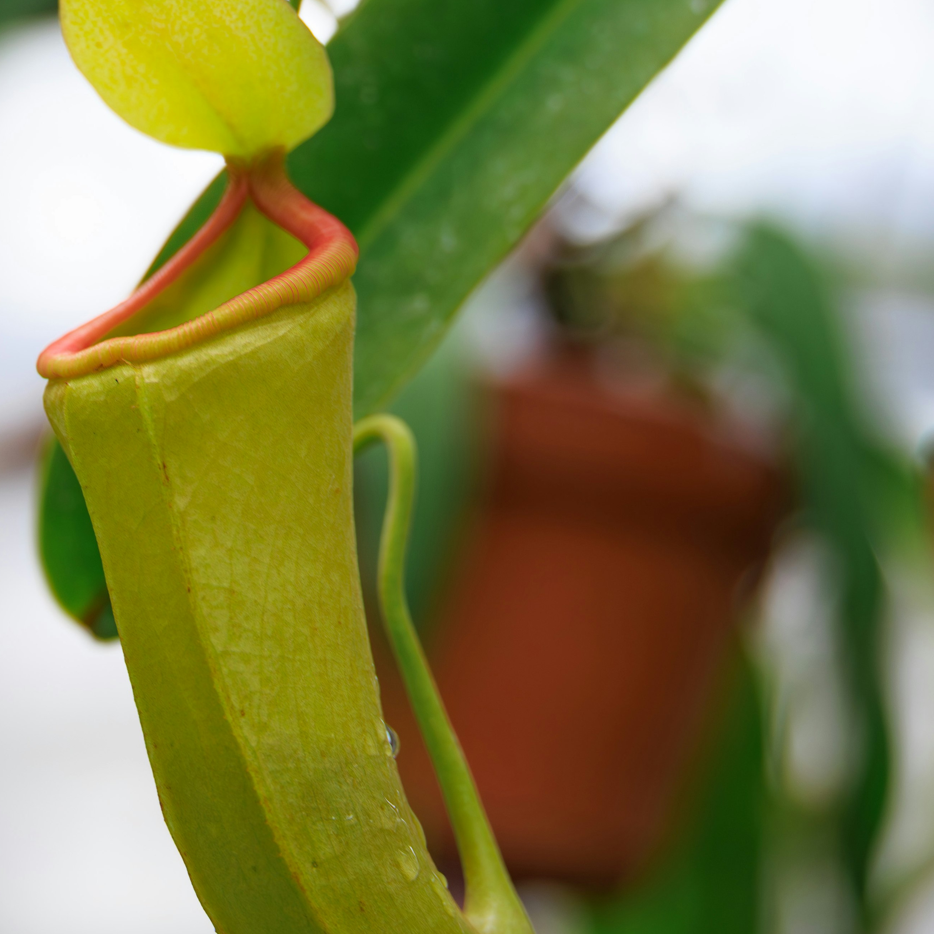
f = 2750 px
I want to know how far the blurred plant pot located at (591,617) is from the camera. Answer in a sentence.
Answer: The z-distance from the camera to the blurred plant pot located at (591,617) is 59.0 cm.
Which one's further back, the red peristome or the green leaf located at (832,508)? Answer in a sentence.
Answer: Of the red peristome and the green leaf located at (832,508), the one sitting further away is the green leaf.
